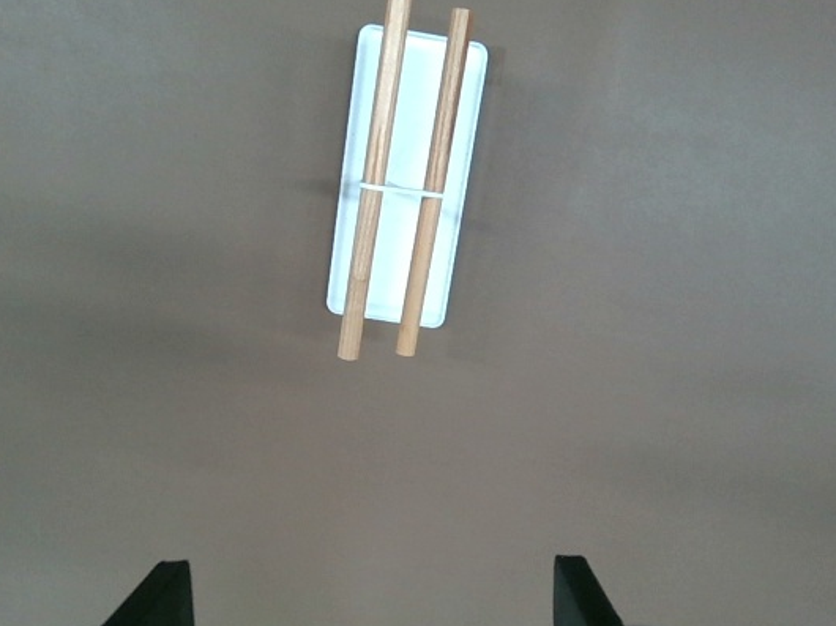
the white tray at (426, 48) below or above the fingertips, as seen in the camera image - above
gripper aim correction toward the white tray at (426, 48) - right by 1.9 cm, then up by 26.7 cm
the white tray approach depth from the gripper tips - 35.4 cm
